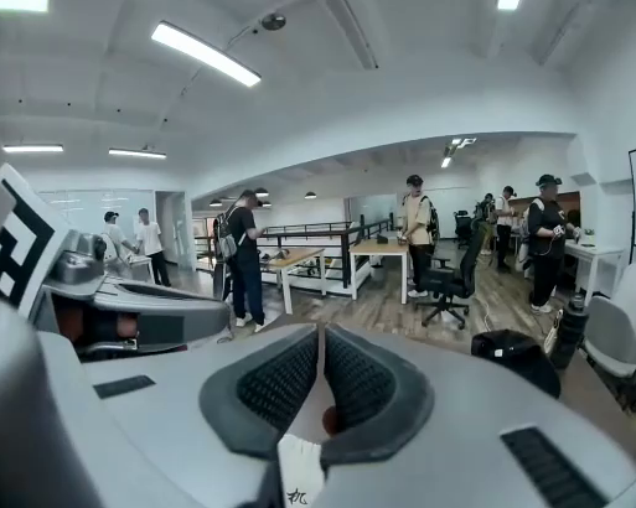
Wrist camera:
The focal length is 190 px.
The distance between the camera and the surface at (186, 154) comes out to 4.08 m.
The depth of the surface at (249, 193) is 1.95 m.
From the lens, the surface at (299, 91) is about 2.43 m away.
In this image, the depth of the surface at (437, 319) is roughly 1.89 m.
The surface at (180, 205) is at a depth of 4.47 m.
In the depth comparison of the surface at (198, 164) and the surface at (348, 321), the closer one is the surface at (348, 321).
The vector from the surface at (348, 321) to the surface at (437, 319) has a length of 1.02 m.
